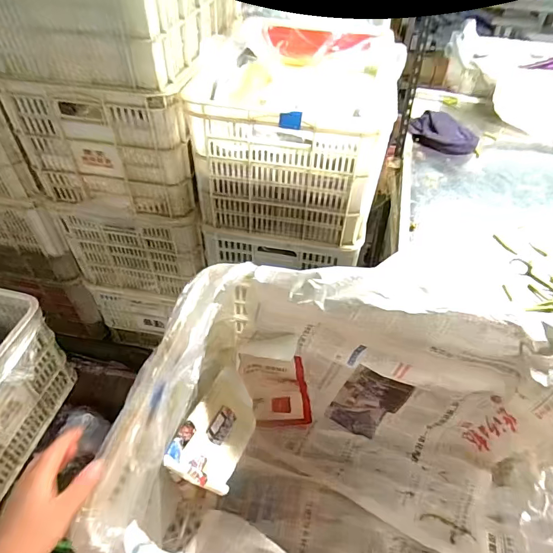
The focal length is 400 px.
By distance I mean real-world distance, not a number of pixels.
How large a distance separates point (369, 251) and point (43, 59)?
943 mm

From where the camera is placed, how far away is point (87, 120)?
2.775ft

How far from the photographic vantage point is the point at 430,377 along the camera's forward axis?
670 mm

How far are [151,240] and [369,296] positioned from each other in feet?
2.220

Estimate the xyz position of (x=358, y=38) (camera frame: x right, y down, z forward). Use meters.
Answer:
(0.227, -0.658, 1.115)

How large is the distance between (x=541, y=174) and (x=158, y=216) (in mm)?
1068

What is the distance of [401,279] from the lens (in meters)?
0.619

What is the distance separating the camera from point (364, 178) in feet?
2.758

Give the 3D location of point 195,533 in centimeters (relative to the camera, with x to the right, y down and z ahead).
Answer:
(-13.5, 42.9, 67.2)

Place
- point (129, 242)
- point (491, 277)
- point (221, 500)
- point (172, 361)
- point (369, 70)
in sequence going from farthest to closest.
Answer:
1. point (129, 242)
2. point (369, 70)
3. point (491, 277)
4. point (221, 500)
5. point (172, 361)

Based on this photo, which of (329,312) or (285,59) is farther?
(285,59)

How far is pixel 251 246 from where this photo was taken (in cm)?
103.7

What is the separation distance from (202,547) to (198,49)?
0.978 metres

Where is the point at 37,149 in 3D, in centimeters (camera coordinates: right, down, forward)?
(-54.2, -28.9, 91.4)

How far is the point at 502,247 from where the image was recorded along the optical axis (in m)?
0.885

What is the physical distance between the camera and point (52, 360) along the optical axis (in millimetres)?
1058

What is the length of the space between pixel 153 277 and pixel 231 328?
20.76 inches

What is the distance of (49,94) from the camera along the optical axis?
0.814 metres

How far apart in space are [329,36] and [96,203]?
780mm

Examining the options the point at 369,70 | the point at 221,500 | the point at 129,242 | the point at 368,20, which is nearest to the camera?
the point at 221,500

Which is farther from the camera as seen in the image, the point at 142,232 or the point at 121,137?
the point at 142,232

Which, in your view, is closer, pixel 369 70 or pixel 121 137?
pixel 121 137

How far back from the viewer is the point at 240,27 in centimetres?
109.1
